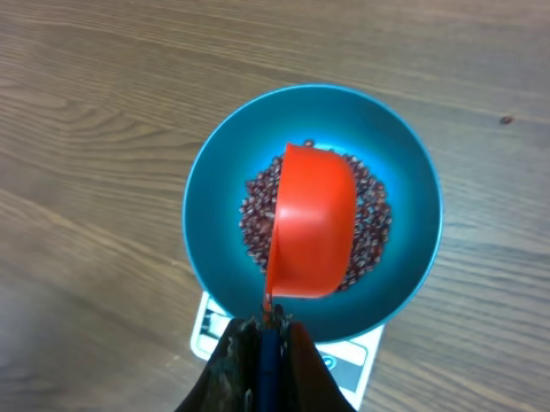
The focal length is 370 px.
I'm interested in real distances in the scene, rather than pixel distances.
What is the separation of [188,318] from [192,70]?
251 millimetres

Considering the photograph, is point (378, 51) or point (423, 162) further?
point (378, 51)

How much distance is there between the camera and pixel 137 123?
39.6 cm

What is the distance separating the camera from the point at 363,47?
34.9 centimetres

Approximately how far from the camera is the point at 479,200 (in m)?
0.305

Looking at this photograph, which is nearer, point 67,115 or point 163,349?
point 163,349

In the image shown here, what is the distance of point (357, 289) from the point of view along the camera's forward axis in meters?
0.274

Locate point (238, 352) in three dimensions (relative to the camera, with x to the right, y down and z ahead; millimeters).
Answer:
(-7, 28, 72)

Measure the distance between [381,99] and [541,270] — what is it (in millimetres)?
191

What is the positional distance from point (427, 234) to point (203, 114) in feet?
0.820

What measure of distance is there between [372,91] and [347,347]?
8.84 inches

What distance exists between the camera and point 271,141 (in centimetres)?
29.6

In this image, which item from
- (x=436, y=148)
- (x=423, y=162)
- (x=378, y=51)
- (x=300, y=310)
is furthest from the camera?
(x=378, y=51)

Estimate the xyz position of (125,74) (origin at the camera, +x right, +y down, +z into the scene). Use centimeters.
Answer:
(-16.4, -14.6, 40.9)

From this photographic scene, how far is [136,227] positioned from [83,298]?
0.302 ft

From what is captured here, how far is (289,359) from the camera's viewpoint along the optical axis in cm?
7.2

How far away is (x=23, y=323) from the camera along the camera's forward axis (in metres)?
0.395

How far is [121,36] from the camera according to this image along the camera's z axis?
1.374 ft

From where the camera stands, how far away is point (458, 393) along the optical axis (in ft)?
0.951

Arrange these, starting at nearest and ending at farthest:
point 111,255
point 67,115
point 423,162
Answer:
point 423,162
point 111,255
point 67,115

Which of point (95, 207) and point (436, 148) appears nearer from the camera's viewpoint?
point (436, 148)

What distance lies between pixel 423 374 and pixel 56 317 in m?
0.357

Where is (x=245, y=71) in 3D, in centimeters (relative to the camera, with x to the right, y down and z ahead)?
(-3.0, -13.5, 37.5)
